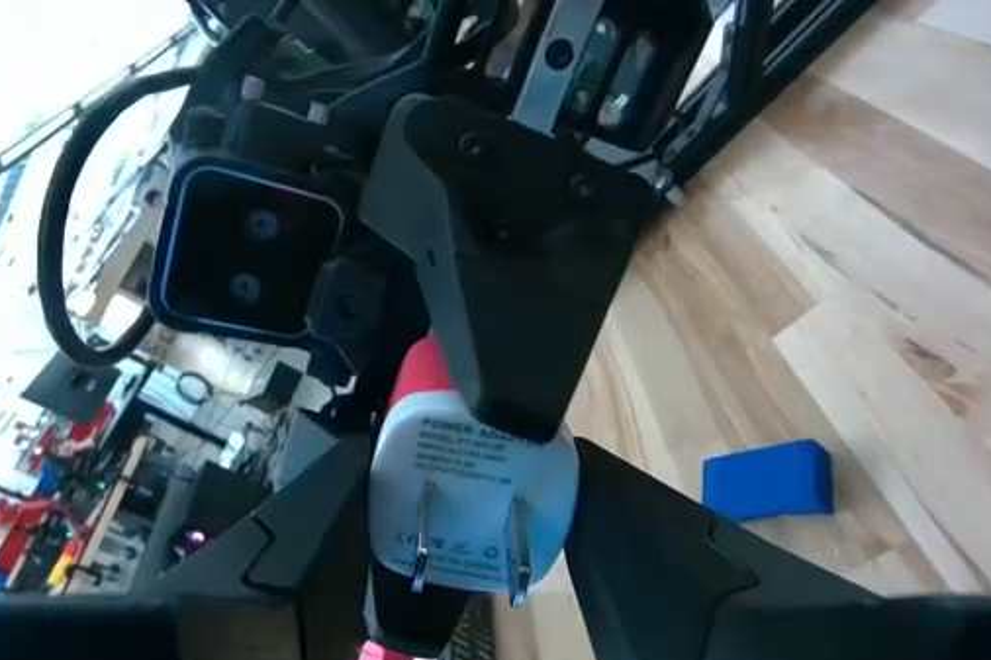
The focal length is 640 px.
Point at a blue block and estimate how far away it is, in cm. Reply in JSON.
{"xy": [762, 480], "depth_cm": 32.2}
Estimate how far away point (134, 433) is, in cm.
406.4
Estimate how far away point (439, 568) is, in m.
0.09
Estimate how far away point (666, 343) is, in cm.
45.6
